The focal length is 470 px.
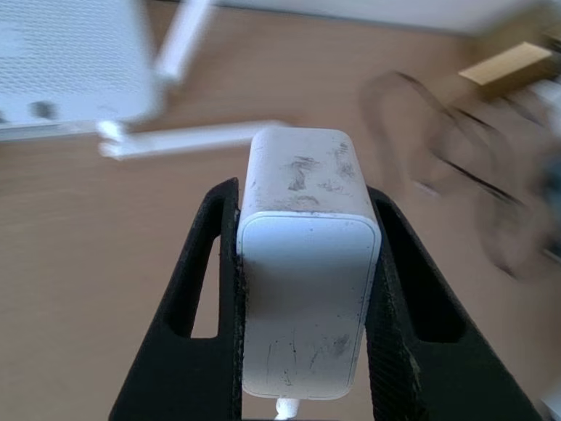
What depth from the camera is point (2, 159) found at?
1.034 feet

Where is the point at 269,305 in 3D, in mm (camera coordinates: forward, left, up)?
(108, 3, -22)

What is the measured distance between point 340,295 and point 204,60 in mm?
372

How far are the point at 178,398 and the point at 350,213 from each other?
0.048m

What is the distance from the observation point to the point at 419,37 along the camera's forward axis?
0.647 meters

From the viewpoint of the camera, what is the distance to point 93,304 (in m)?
0.332

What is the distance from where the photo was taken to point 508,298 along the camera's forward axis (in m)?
0.656

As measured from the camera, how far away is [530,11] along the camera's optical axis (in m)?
0.636

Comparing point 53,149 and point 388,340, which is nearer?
point 388,340

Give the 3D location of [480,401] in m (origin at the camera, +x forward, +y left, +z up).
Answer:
(0.072, -0.030, -0.028)

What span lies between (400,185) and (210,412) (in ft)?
1.723

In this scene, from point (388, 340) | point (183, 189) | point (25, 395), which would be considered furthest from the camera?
point (183, 189)

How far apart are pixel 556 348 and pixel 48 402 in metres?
0.691

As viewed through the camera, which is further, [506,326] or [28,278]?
[506,326]

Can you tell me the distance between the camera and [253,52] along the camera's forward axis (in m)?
0.471

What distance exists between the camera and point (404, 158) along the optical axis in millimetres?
582

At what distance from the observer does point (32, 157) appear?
32.6 cm

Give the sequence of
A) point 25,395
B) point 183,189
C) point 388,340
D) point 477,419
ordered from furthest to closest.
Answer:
point 183,189
point 25,395
point 388,340
point 477,419

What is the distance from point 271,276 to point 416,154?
1.746 ft

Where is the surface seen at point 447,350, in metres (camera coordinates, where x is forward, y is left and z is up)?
(0.080, -0.028, -0.023)

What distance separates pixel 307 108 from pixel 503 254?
1.200ft

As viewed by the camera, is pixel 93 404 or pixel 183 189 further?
pixel 183 189

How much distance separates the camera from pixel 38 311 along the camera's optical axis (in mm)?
310
